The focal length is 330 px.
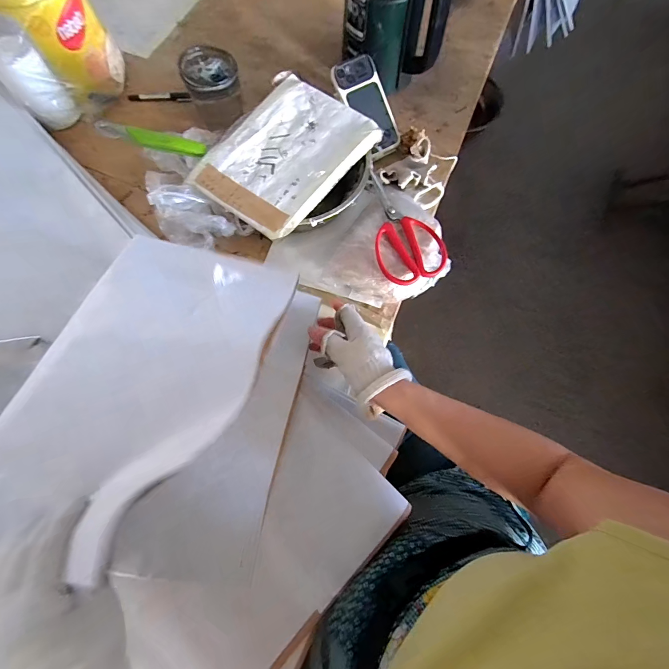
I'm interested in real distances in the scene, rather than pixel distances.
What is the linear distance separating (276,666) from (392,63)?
0.855 meters

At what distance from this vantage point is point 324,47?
646 mm

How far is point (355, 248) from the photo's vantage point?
462 mm

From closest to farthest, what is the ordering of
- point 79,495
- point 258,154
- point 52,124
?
point 79,495, point 258,154, point 52,124

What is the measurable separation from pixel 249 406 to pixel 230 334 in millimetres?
92

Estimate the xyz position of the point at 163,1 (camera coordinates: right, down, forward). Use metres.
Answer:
(-0.349, -0.681, 0.678)

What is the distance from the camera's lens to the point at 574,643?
179 millimetres

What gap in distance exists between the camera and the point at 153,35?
654 millimetres

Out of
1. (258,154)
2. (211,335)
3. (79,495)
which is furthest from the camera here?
(258,154)

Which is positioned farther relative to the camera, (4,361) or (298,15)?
(298,15)

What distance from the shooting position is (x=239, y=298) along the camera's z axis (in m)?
0.393

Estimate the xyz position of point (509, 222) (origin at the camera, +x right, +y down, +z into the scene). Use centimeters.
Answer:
(67.2, -42.9, 127.6)

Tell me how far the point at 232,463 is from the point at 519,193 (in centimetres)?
135.9

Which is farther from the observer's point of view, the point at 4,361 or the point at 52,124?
the point at 52,124

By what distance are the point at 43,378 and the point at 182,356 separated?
0.479ft

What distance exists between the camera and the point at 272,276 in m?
0.412

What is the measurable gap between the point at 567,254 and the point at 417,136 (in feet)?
2.607

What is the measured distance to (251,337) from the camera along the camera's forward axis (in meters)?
0.379

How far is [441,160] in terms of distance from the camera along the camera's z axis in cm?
56.0

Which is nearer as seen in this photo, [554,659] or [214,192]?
[554,659]

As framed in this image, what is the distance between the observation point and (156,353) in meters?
0.357

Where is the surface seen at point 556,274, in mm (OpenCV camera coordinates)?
(754, -203, 1127)

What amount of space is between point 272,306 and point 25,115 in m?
0.542
